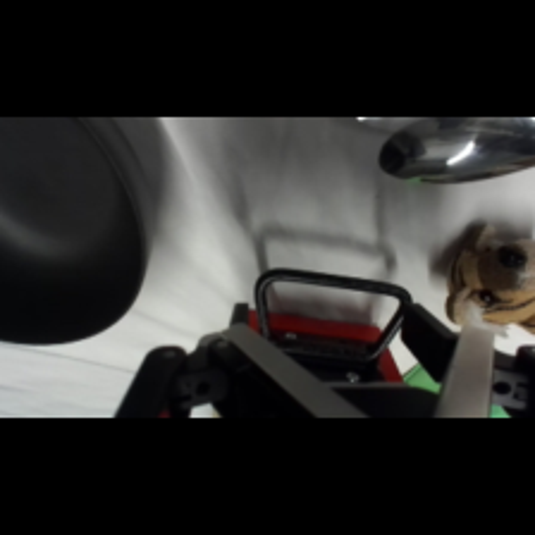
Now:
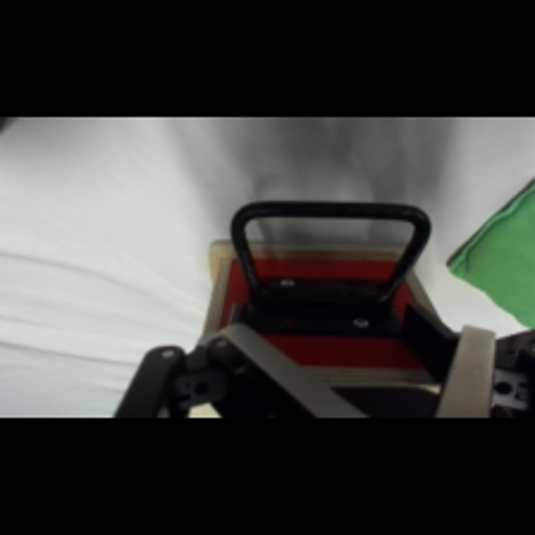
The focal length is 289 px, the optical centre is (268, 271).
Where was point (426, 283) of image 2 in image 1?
hidden
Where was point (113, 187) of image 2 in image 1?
[149, 324]
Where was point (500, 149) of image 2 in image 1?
hidden
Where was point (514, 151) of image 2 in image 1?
hidden
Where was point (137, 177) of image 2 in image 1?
[168, 320]
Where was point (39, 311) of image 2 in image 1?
[63, 393]
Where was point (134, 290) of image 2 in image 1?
hidden
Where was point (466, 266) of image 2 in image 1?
hidden
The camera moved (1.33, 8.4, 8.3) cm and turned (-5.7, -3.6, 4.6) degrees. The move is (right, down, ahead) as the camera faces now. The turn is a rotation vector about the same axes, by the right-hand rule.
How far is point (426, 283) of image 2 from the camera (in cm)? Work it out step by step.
Same point in image 1: hidden, so can't triangulate
Depth: about 23.0 cm
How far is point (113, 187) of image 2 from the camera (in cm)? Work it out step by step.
Same point in image 1: (149, 324)
Lens distortion: small
Without the rotation = (149, 324) rotated by (5.7, 3.6, -4.6) degrees = (175, 302)
Disparity in y = 302 - 187 = 115 px
Pixels from centre = 302 - 271 = 31 px
Depth = (focal length * move down - pixels from centre * move ahead) / disparity = (289 * 8.4 - 31 * 8.3) / 115 = (2427.6 - 257.3) / 115 = 2170.3 / 115 = 18.9 cm
